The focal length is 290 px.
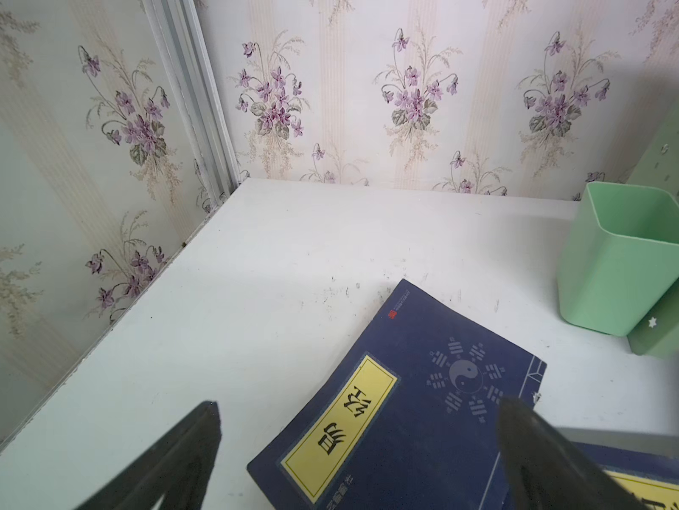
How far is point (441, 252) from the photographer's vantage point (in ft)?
1.143

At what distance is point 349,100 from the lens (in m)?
0.454

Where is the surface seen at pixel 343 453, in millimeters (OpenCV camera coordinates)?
(4, 120, 187)

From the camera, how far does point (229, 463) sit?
19.8cm

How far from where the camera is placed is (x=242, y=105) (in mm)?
492

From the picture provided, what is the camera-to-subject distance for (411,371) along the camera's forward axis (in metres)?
0.218

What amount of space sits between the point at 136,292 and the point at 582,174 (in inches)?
26.82

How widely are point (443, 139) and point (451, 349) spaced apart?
1.128 feet

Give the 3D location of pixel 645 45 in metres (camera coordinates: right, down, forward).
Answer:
(0.411, -0.262, 0.348)

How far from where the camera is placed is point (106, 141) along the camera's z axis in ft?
1.126

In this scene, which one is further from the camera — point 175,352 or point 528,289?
point 528,289

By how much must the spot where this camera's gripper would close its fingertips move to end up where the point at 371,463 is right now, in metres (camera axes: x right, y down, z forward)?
(0.015, 0.073, 0.087)

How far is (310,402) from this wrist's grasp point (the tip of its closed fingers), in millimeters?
131

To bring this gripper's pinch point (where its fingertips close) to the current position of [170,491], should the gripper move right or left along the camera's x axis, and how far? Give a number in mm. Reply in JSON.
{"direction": "left", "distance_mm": 49}

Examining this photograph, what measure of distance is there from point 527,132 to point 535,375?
0.374 metres

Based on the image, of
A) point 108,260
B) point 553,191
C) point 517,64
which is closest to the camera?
point 108,260

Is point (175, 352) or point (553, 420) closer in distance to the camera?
point (553, 420)

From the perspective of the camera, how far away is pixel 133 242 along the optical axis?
1.266ft

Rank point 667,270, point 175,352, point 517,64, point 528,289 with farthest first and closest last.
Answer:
point 517,64 > point 528,289 > point 175,352 > point 667,270

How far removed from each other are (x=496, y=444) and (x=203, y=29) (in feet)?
1.955

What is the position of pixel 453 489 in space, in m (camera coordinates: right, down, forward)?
(0.067, 0.127, 0.163)

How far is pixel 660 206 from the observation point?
0.230 m

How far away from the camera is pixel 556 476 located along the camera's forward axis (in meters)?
0.065

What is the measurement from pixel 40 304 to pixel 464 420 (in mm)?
387

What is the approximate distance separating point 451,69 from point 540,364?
38.8 cm

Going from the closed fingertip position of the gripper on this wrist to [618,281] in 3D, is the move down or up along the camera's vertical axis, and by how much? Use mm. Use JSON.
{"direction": "up", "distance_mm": 31}

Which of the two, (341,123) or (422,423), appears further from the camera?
(341,123)
